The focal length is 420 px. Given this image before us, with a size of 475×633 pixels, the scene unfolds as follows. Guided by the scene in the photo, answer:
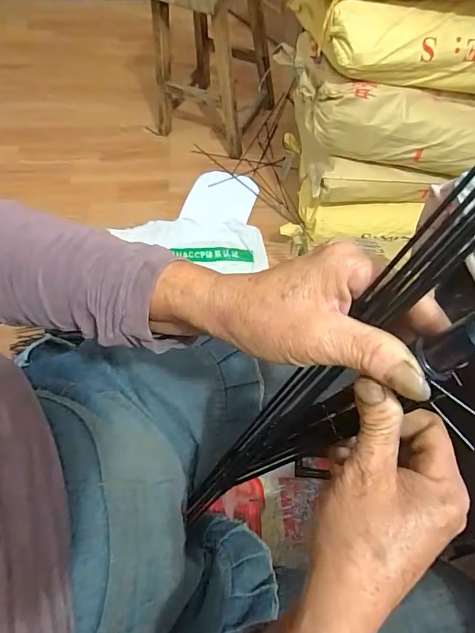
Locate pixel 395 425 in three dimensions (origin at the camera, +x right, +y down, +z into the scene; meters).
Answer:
(0.083, 0.056, 0.207)

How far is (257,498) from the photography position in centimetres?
96.8

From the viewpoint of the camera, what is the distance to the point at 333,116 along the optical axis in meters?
1.019

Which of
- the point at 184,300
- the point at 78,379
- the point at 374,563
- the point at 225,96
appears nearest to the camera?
the point at 374,563

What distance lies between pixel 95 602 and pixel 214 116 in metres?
1.796

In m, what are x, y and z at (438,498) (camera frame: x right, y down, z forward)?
(0.098, 0.087, 0.189)

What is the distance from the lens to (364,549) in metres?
0.185

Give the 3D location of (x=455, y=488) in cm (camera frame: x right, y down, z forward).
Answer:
(10.8, 8.4, 19.1)

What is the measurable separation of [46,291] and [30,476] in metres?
0.111

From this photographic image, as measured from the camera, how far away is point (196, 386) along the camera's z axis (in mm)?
478

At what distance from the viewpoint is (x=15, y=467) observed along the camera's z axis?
0.243 m

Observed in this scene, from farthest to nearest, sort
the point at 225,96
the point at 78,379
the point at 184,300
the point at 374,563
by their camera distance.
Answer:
the point at 225,96, the point at 78,379, the point at 184,300, the point at 374,563

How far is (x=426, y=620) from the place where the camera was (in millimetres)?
372

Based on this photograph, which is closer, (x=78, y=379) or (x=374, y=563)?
(x=374, y=563)

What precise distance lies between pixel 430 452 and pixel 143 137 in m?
1.816

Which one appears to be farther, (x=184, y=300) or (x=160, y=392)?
(x=160, y=392)

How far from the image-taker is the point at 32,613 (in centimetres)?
21.3

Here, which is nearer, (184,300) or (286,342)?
(286,342)

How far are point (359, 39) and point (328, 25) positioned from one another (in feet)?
0.242

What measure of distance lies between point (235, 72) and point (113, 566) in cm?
207.1

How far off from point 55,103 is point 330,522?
7.279ft

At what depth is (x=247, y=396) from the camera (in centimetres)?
48.5

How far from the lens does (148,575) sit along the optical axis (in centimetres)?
31.0
